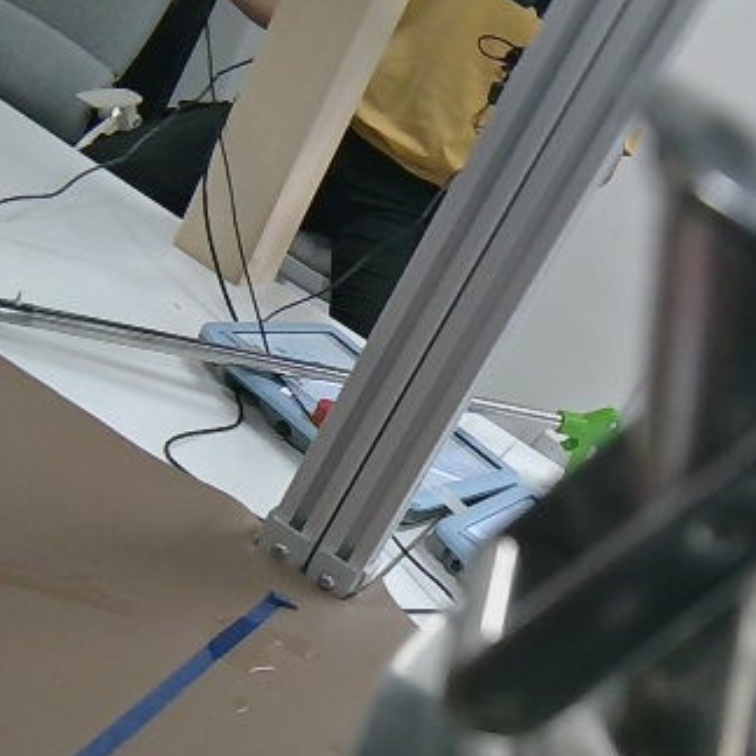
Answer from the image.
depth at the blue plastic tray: 108 cm
